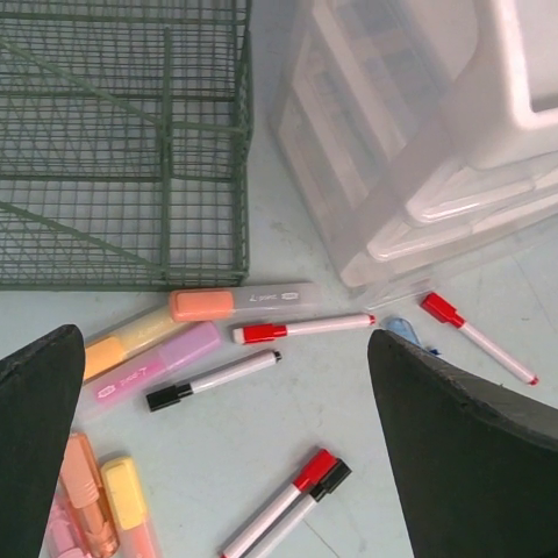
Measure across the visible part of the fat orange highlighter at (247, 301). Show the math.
True size ~ 11.7 cm
Edges: (170, 307), (318, 297)
Apparent size = sqrt((318 - 170)**2 + (307 - 297)**2) = 148 px
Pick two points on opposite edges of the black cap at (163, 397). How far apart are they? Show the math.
True size ~ 3.3 cm
Edges: (148, 403), (190, 388)
Apparent size = sqrt((190 - 148)**2 + (403 - 388)**2) = 45 px
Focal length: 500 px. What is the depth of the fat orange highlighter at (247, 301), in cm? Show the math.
Depth = focal length * true size / apparent size = 500 * 11.7 / 148 = 39.5 cm
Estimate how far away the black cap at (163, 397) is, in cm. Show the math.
Depth = focal length * true size / apparent size = 500 * 3.3 / 45 = 36.7 cm
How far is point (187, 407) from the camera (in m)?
0.371
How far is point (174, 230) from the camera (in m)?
0.408
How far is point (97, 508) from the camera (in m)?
0.340
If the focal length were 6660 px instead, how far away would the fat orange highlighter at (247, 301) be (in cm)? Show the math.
Depth = focal length * true size / apparent size = 6660 * 11.7 / 148 = 526.5 cm
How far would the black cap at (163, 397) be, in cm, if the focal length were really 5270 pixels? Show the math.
Depth = focal length * true size / apparent size = 5270 * 3.3 / 45 = 386.5 cm
